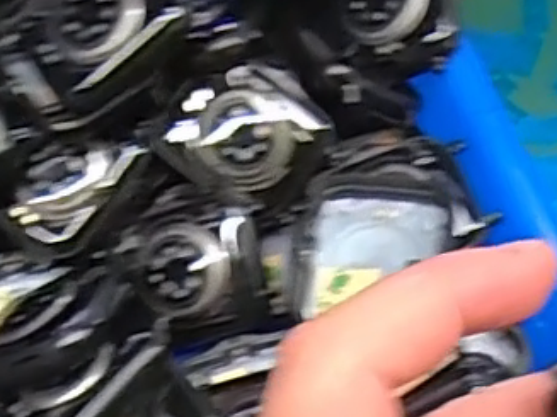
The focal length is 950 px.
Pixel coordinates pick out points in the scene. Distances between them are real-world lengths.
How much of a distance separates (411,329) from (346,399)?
1.5 cm

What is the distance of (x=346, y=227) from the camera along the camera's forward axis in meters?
0.245

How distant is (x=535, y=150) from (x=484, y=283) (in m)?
0.149

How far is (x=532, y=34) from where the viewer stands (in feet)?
0.988

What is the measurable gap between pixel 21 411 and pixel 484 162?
136 mm

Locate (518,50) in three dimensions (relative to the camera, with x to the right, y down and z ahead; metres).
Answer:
(0.075, -0.049, 0.299)

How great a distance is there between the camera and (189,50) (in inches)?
10.04

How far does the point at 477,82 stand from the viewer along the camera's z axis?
26.4 centimetres

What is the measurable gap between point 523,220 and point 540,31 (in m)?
0.081

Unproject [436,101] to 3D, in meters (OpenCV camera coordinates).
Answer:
(0.044, -0.029, 0.264)

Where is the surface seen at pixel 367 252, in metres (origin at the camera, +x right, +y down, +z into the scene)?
(0.023, 0.011, 0.242)

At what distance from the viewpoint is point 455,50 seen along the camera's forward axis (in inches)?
10.41

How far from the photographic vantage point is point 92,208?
25.3cm

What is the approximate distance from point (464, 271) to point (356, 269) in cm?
9.5

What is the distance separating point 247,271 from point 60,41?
76 millimetres

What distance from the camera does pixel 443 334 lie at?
144 mm

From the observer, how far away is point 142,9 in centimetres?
24.0

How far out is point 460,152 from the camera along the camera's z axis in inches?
10.18
